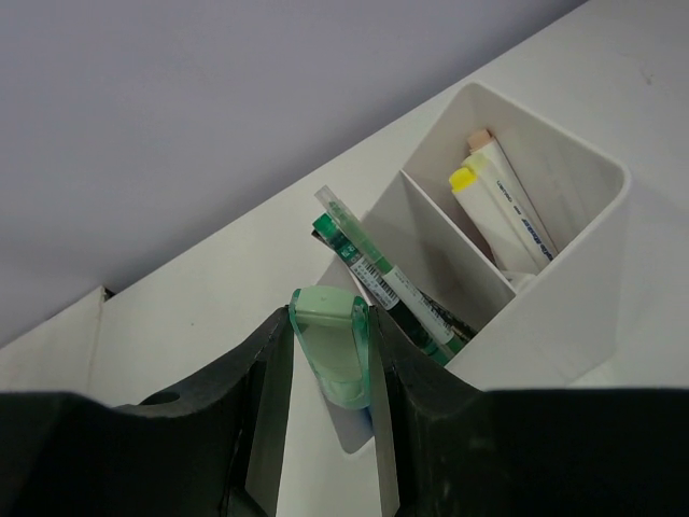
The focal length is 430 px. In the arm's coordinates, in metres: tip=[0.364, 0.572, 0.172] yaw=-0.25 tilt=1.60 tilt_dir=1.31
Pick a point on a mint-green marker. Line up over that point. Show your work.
Mint-green marker: pixel (410, 295)
Going straight down, the gripper lands at: (331, 316)
Offset right in the image ~ 0.015 m
Offset up in the image ~ 0.044 m
Image right, in the arm's axes = (cos(yaw), sin(yaw)) = (cos(-0.25), sin(-0.25)) = (0.969, -0.247)
Image up, in the arm's axes = (-sin(yaw), cos(yaw)) = (0.247, 0.969)
Move = offset right * image right + offset up * image up = 0.015 * (0.969, -0.247) + 0.044 * (0.247, 0.969) = (0.025, 0.039) m
Goal = tip + move = (0.364, 0.572) + (0.025, 0.039) = (0.389, 0.611) m
Length of the move = sqrt(0.025**2 + 0.039**2) = 0.046 m
Lined up already (within 0.02 m)? 0.046 >= 0.02, so no
